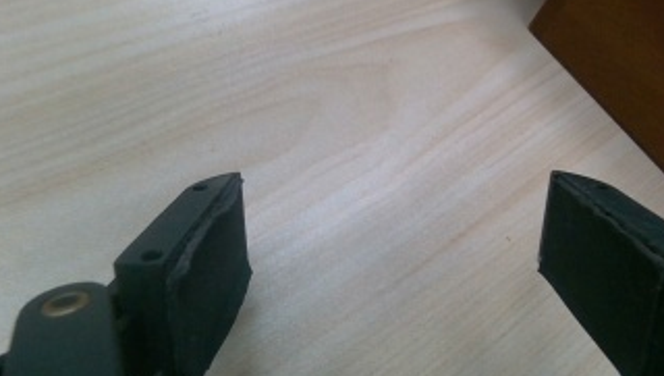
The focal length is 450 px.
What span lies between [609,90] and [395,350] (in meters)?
0.120

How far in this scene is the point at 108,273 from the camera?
0.117 meters

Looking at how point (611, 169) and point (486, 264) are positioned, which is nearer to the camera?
point (486, 264)

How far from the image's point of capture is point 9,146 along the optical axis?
12.8 centimetres

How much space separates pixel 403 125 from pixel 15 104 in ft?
0.384

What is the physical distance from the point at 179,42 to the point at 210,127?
35mm

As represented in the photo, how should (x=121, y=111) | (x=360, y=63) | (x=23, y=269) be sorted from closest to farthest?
(x=23, y=269)
(x=121, y=111)
(x=360, y=63)

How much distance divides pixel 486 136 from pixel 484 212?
0.096 ft

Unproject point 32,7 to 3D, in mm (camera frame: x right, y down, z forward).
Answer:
(-98, -59, 149)

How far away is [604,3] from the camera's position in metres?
0.145

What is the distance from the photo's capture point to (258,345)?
0.115 m

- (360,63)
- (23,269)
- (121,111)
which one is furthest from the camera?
(360,63)

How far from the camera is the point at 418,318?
4.81 inches

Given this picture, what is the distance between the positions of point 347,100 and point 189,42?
56 millimetres

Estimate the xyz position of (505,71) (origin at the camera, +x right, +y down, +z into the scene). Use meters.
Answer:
(0.066, -0.044, 0.166)

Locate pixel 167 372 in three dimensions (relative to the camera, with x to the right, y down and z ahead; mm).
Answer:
(-22, 25, 62)

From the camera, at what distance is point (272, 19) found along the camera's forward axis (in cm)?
16.1

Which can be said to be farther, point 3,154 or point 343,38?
point 343,38

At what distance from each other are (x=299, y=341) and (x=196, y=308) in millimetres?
55

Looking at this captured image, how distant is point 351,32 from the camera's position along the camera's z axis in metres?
0.164

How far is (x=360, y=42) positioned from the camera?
0.162 meters

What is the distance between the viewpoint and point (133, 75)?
14.3 cm
